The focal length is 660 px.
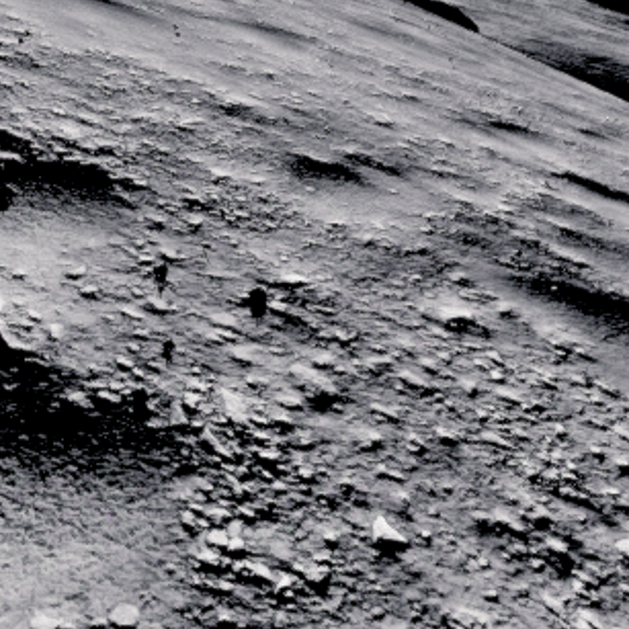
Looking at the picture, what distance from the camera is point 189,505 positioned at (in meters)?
1.28

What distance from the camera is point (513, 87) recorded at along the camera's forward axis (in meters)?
7.06

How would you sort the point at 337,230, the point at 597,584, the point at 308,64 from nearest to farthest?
1. the point at 597,584
2. the point at 337,230
3. the point at 308,64

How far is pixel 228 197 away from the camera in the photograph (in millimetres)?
2406

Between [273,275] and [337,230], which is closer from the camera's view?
[273,275]

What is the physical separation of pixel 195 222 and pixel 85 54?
5.69 feet

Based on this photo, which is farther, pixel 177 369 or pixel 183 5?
pixel 183 5

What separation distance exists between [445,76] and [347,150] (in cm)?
346

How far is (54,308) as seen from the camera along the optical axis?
157 centimetres

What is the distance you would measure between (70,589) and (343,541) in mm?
519

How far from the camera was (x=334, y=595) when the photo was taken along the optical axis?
1.25 meters

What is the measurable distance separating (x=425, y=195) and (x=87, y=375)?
2.13 metres

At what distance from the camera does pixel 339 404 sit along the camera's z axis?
167 centimetres

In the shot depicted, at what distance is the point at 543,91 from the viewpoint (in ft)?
24.7

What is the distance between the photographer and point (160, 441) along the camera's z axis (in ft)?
4.49

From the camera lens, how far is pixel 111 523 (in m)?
1.18

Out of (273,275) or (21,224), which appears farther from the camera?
(273,275)

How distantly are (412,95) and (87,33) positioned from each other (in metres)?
2.57

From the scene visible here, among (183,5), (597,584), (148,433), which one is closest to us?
(148,433)

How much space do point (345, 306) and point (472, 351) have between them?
41 cm

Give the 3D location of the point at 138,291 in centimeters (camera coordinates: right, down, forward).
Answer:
(-48, -7, 174)

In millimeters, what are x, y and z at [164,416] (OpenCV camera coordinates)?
(-327, 213, 1426)

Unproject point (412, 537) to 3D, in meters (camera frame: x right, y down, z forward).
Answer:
(0.19, 0.44, 1.43)
